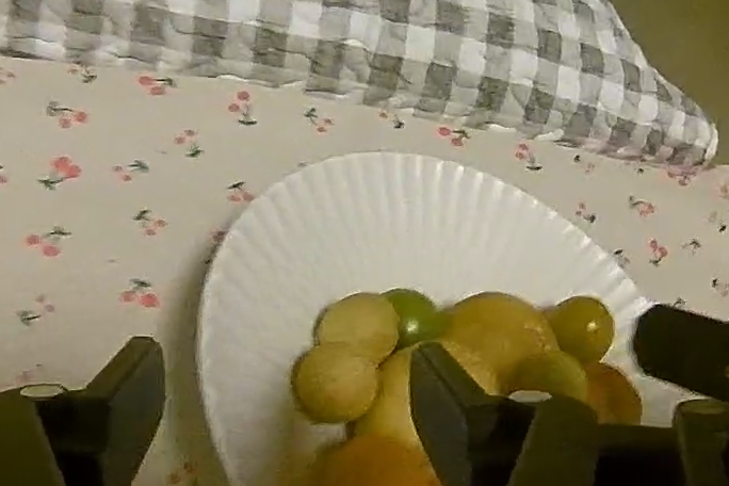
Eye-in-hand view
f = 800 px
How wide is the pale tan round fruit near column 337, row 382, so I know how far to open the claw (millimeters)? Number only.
26
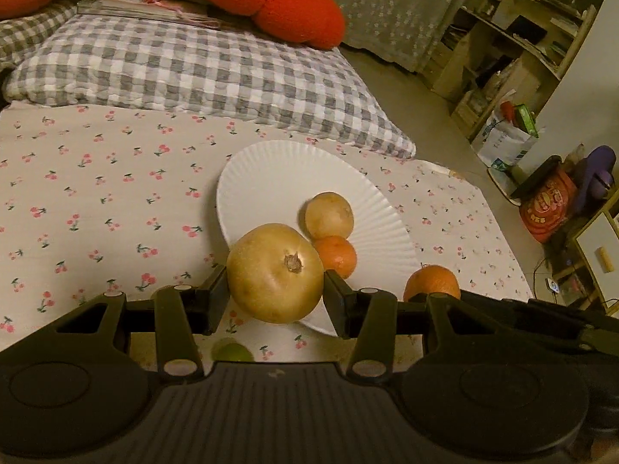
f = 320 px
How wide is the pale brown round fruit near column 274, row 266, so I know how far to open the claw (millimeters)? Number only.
46
